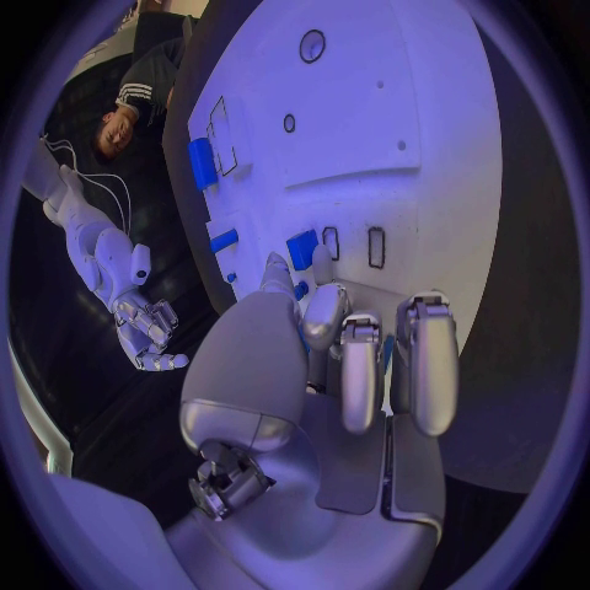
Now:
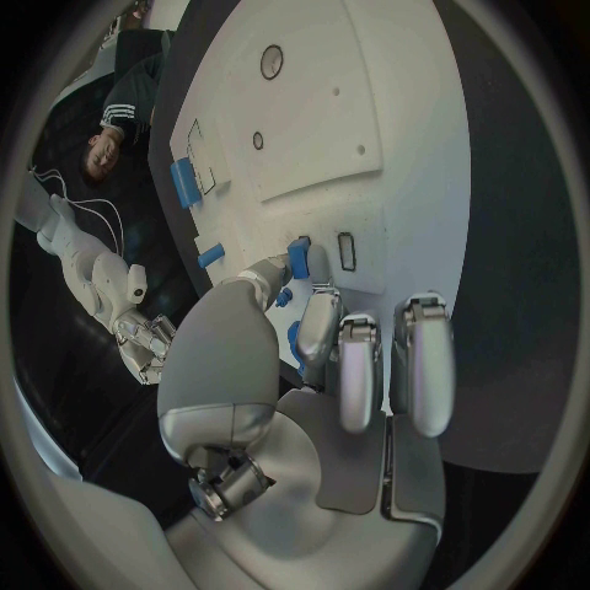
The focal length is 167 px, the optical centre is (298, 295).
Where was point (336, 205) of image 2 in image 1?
[369, 199]
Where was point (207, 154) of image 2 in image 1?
[230, 133]
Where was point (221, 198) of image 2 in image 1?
[241, 181]
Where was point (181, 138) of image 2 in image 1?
[202, 116]
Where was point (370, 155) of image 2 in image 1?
[411, 152]
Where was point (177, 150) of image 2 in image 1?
[196, 130]
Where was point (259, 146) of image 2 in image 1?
[290, 129]
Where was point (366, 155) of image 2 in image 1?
[407, 151]
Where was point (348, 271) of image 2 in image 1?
[375, 268]
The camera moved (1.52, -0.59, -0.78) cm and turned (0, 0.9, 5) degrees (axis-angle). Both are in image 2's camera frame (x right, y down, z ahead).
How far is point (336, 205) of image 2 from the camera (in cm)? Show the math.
Same point in image 1: (369, 199)
Lens distortion: too large to triangulate
Estimated depth: about 10.9 cm
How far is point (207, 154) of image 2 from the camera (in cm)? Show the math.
Same point in image 1: (230, 133)
Lens distortion: too large to triangulate
Estimated depth: about 14.3 cm
